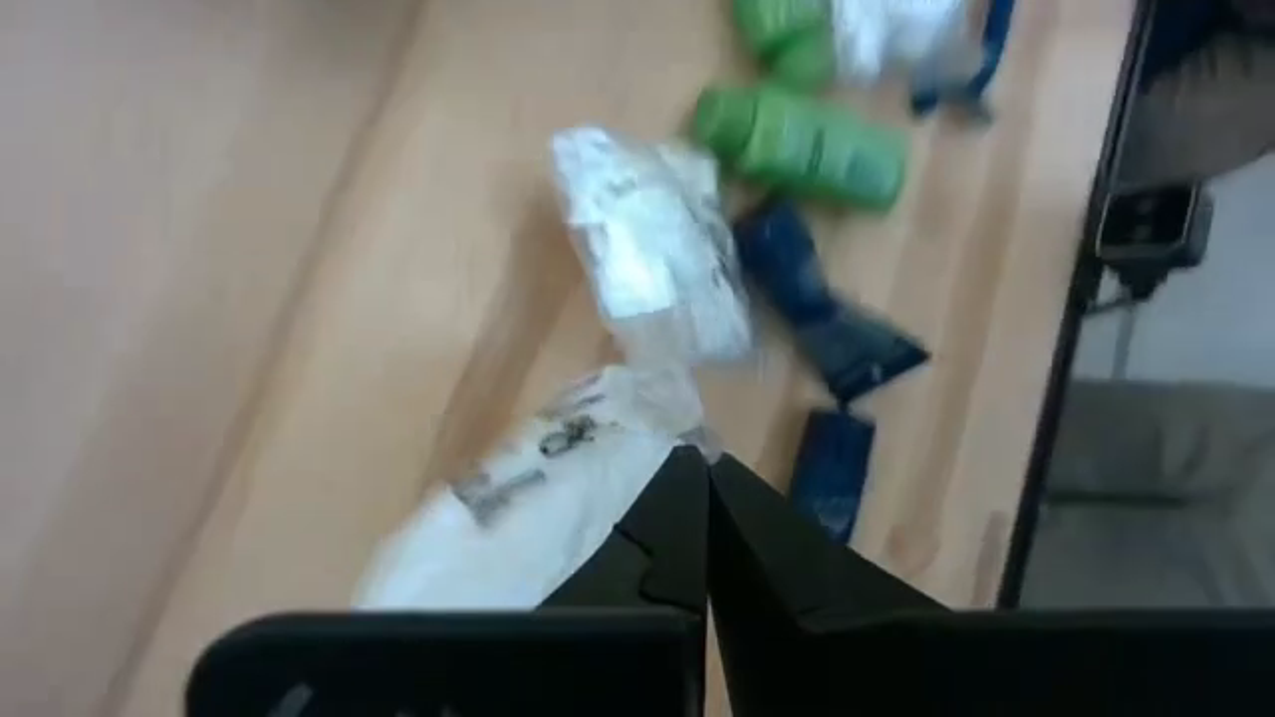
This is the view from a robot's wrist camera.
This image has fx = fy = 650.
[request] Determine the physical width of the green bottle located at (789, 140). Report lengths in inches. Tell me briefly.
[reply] Something like 1.5 in.
